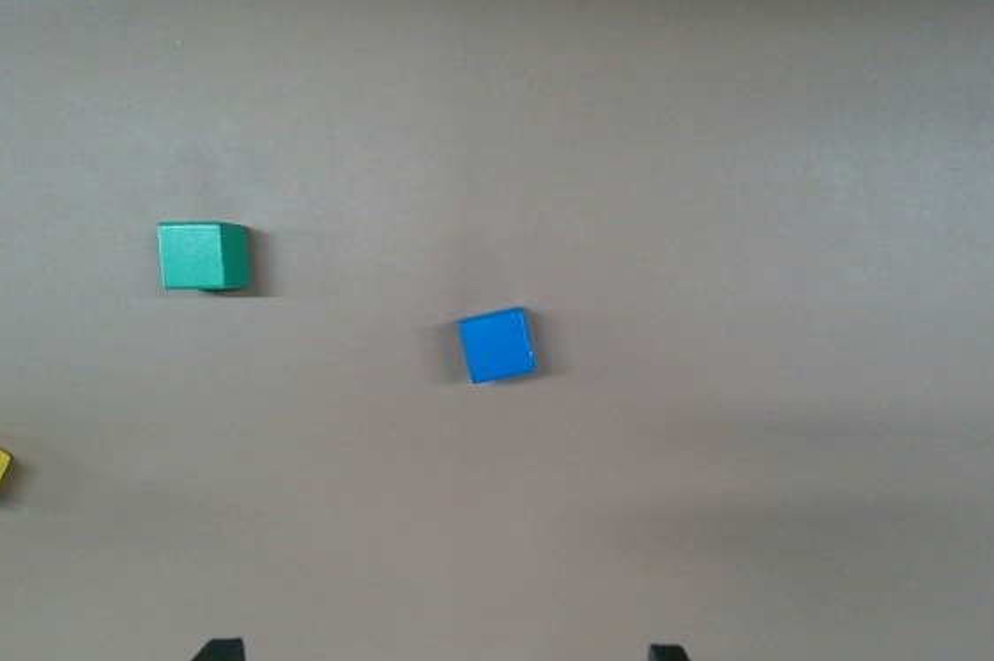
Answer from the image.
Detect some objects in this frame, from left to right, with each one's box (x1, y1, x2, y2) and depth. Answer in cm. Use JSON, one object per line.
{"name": "green cube", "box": [157, 221, 251, 290], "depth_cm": 50.5}
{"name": "blue cube", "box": [460, 308, 536, 384], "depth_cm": 51.7}

